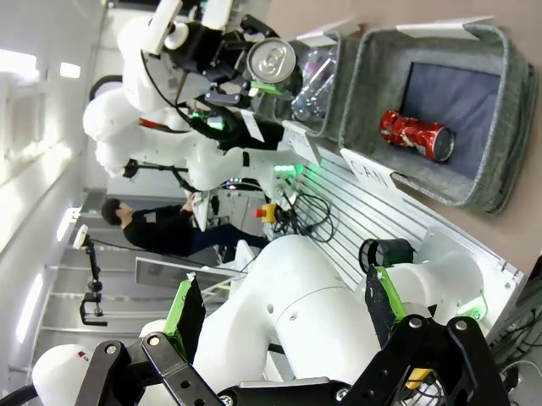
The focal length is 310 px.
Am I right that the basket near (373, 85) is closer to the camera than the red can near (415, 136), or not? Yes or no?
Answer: no
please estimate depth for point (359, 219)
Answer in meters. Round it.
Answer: 0.72 meters
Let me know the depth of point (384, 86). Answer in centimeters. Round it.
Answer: 49 centimeters
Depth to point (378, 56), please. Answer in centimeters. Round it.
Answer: 46 centimeters
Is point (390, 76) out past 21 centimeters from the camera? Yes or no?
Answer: yes
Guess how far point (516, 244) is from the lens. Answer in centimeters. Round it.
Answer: 31 centimeters
